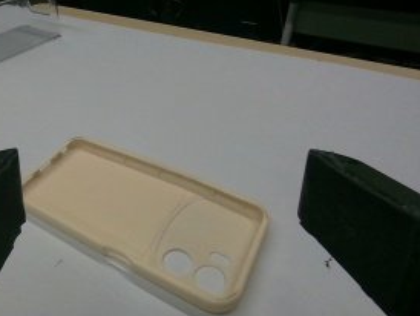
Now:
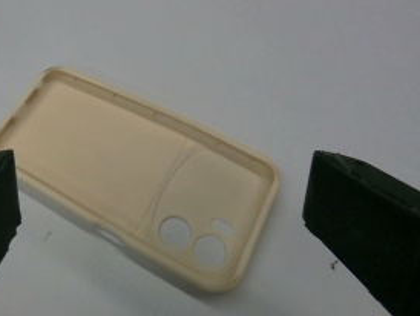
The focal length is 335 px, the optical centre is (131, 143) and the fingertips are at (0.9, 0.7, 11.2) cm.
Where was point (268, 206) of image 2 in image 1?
[260, 240]
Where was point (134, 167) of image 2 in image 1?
[141, 210]
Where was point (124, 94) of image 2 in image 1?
[135, 156]
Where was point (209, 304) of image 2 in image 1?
out of view
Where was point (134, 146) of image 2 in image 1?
[141, 195]
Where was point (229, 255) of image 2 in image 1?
[228, 281]
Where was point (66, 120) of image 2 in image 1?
[84, 175]
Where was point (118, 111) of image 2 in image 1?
[129, 170]
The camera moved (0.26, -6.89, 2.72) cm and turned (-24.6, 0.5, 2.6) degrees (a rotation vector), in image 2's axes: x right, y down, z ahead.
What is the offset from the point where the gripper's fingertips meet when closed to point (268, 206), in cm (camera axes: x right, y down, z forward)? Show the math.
Match in image 1: (260, 240)
Lens distortion: small
Corrected for the turn = (260, 240) rotated by (24.6, -0.5, -2.6) degrees = (254, 87)
Disparity in y = 87 − 206 = -119 px
Pixels from centre = 87 − 143 = -56 px
Depth = (focal length × move down − pixels from centre × move ahead) / disparity = (335 × (-6.89) − (-56) × 2.72) / (-119) = (-2308.15 − (-152.32)) / (-119) = -2155.83 / (-119) = 18.1 cm
Right of the camera = (x − centre x) × depth / focal length = (268 − 131) × 18.1 / 335 = 7.4 cm
Down from the camera = (y − centre y) × depth / focal length = (206 − 143) × 18.1 / 335 = 3.4 cm
From the fingertips = (right, down, depth) − fingertips = (7.4, 3.4, 18.1) − (0.9, 0.7, 11.2) = (6.5, 2.7, 6.9) cm
If I closed now, would that point be between the fingertips? no
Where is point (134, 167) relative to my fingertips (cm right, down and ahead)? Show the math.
Match in image 1: (141, 210)
Lens distortion: small
Corrected for the turn = (141, 210) rotated by (24.6, -0.5, -2.6) degrees = (138, 63)
Disparity in y = 63 − 167 = -104 px
Pixels from centre = 63 − 143 = -80 px
Depth = (focal length × move down − pixels from centre × move ahead) / disparity = (335 × (-6.89) − (-80) × 2.72) / (-104) = (-2308.15 − (-217.6)) / (-104) = -2090.55 / (-104) = 20.1 cm
Right of the camera = (x − centre x) × depth / focal length = (134 − 131) × 20.1 / 335 = 0.2 cm
Down from the camera = (y − centre y) × depth / focal length = (167 − 143) × 20.1 / 335 = 1.4 cm
From the fingertips = (right, down, depth) − fingertips = (0.2, 1.4, 20.1) − (0.9, 0.7, 11.2) = (-0.7, 0.7, 8.9) cm
If I closed now, would that point be between the fingertips? no
